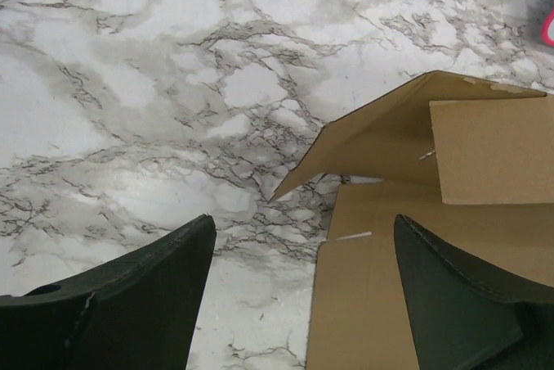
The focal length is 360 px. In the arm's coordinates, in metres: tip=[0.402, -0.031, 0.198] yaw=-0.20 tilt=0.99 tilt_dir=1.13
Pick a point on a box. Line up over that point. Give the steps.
Box: pixel (498, 157)
Where the gripper would land: (241, 212)
Error right in the image ~ 0.109 m
Error up in the image ~ 0.032 m
Image right, in the arm's axes = (cos(yaw), sin(yaw)) = (cos(-0.20), sin(-0.20)) = (0.980, -0.199)
Image up, in the arm's axes = (-sin(yaw), cos(yaw)) = (0.199, 0.980)
Move = error right * image right + error up * image up = 0.109 * (0.980, -0.199) + 0.032 * (0.199, 0.980) = (0.113, 0.010) m
Goal = tip + move = (0.402, -0.031) + (0.113, 0.010) = (0.515, -0.021) m
Length of the move = sqrt(0.113**2 + 0.010**2) = 0.113 m
Lined up before moving (within 0.02 m)? 0.113 >= 0.02, so no
